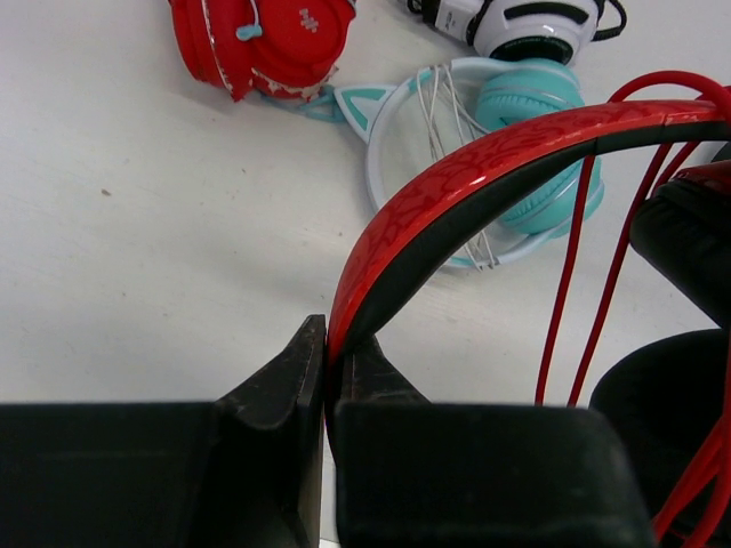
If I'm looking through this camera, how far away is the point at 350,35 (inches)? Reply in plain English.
In camera coordinates, the point at 350,35 has a depth of 15.4 inches.

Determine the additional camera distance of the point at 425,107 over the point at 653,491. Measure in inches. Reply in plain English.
Compared with the point at 653,491, the point at 425,107 is farther from the lens by 9.9 inches.

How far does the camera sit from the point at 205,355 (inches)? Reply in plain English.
The photo places the point at 205,355 at a depth of 14.0 inches.

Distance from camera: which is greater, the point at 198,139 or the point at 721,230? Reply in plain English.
Of the point at 198,139 and the point at 721,230, the one with the larger depth is the point at 198,139.

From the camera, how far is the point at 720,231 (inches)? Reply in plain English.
The camera is separated from the point at 720,231 by 4.5 inches.

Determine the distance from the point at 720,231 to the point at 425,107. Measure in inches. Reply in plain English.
Taking depth into account, the point at 720,231 and the point at 425,107 are 12.6 inches apart.

